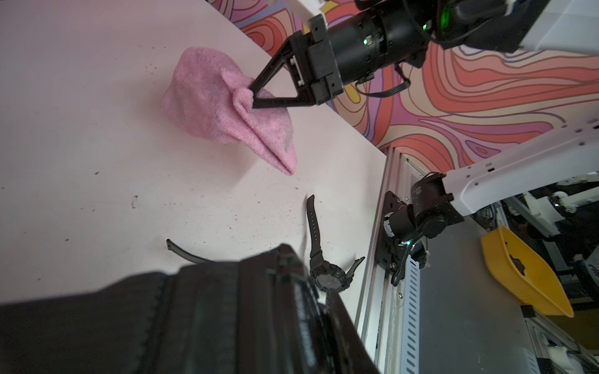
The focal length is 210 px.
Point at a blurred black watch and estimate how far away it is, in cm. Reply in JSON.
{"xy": [182, 251], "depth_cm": 24.8}
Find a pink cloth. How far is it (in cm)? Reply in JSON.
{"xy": [206, 103], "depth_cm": 24.8}
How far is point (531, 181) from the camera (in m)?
0.30
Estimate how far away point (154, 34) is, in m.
0.42
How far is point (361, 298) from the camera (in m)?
0.35
